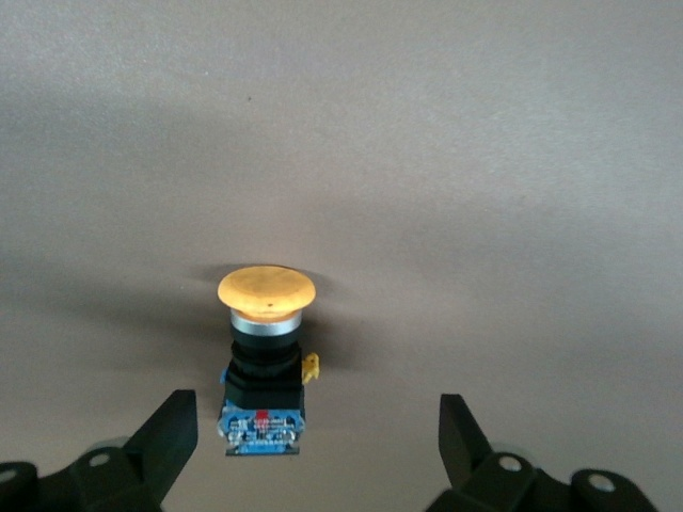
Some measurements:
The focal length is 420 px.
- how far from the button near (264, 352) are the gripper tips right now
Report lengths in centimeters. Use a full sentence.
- The button near (264, 352) is located 3.4 cm from the end effector's fingertips.
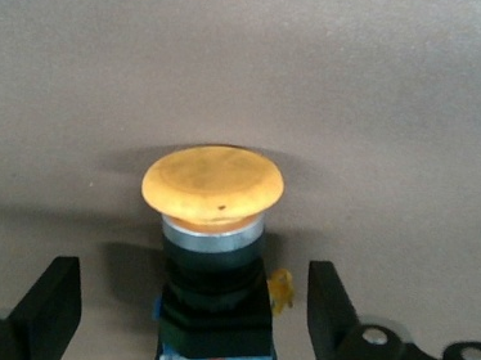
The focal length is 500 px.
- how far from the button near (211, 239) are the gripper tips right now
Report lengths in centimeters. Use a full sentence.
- The button near (211, 239) is located 4.6 cm from the end effector's fingertips.
